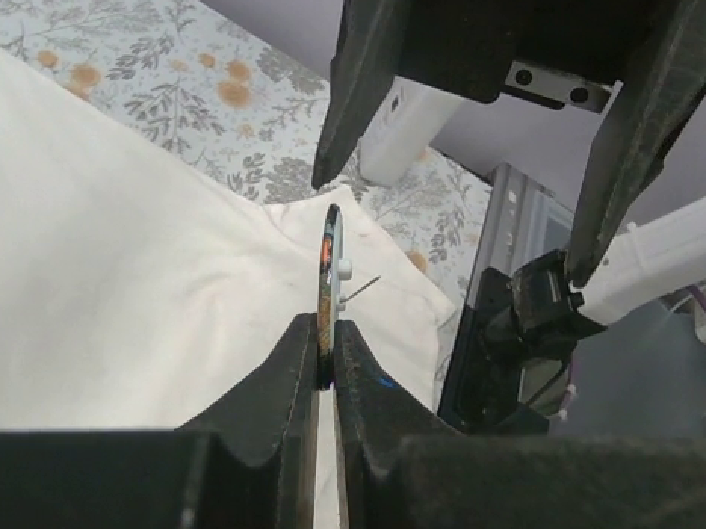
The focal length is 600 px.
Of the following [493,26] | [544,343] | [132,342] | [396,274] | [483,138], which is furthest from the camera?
[483,138]

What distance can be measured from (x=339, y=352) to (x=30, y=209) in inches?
18.73

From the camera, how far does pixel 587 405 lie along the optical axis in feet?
2.266

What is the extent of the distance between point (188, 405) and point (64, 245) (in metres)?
0.174

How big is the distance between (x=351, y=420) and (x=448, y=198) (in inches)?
27.24

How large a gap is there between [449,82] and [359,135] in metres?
0.058

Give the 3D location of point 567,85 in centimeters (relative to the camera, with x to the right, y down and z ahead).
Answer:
(7.4, -6.2, 20.5)

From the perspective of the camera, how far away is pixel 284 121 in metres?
0.693

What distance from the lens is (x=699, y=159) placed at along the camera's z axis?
2.456 ft

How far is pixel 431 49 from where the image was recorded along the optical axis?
0.205 meters

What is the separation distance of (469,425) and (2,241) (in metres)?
0.457

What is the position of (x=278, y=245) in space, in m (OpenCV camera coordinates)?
(-0.074, -0.019, 0.593)

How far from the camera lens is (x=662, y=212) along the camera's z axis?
2.681 feet

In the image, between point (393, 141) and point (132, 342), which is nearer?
point (132, 342)

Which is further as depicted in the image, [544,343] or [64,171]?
[544,343]

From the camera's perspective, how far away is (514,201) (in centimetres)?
81.2

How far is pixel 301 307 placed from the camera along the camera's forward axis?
57.2cm

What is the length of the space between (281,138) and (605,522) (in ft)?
2.206

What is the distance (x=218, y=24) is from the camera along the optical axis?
0.724m

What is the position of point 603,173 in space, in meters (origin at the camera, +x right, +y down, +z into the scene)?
(0.066, -0.024, 0.157)

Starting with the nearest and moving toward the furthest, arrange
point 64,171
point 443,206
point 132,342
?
1. point 132,342
2. point 64,171
3. point 443,206

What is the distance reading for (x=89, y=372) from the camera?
459 millimetres

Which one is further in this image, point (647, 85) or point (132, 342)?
point (132, 342)
